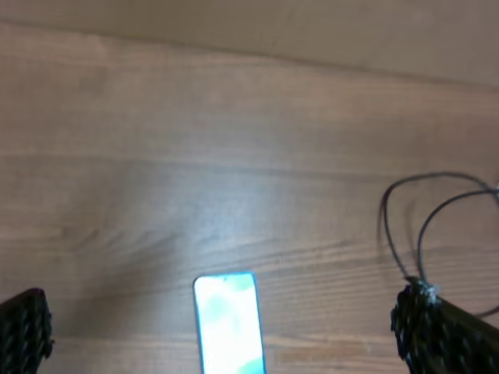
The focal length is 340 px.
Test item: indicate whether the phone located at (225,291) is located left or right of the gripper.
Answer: Should be right.
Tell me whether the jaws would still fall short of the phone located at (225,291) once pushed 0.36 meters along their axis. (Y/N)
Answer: N
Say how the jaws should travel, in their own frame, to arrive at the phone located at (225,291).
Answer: You'd move 0.014 meters to the right, 0.220 meters down and 0.241 meters forward.
